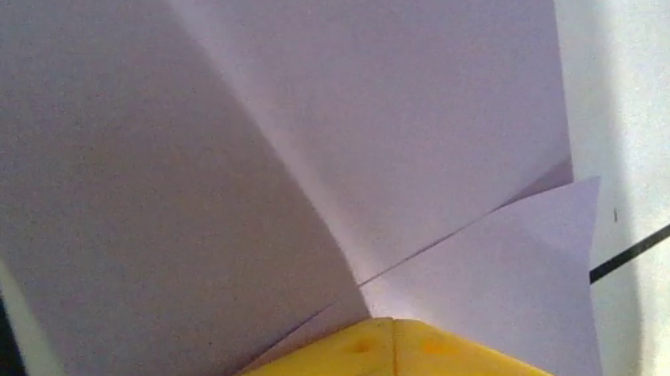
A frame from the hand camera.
<question>How close are the fingertips to the lavender paper seen at <290, 72>, distance-wise? In cm, please. Roughly is fine. Digits only.</question>
<answer>5</answer>
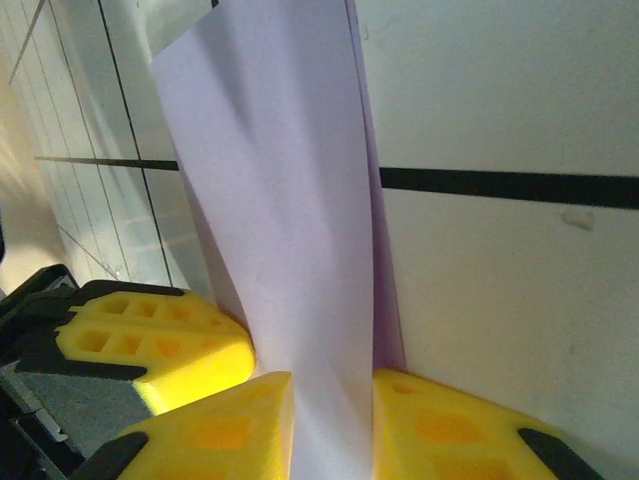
<question>How close are the fingertips to the paper seen at <280, 200>, distance-wise? In cm, please. Roughly is fine. Digits only.</question>
<answer>5</answer>
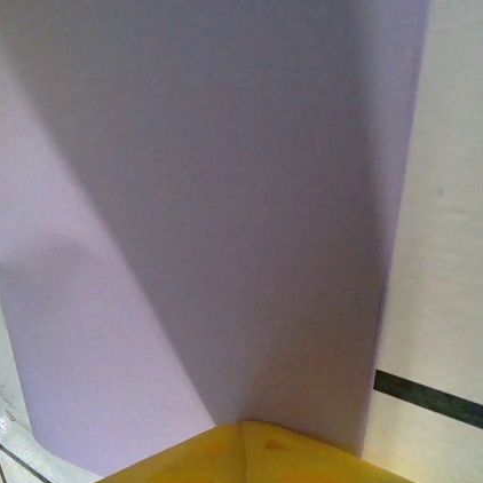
<question>How close are the fingertips to the sheet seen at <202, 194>, distance-wise? In cm, please. Roughly is fine. Digits only.</question>
<answer>5</answer>
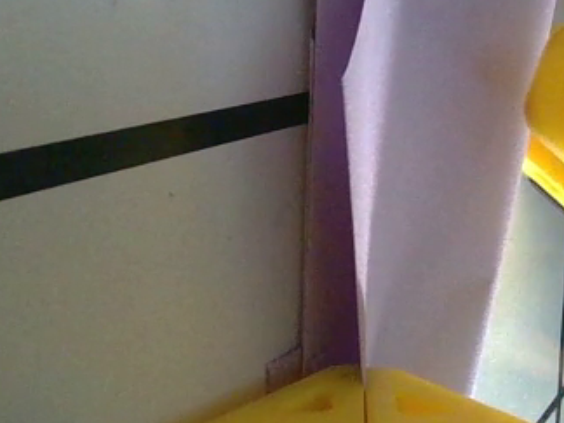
<question>How close are the fingertips to the lavender paper seen at <444, 79>, distance-wise? In cm, please. Roughly is fine. Digits only.</question>
<answer>5</answer>
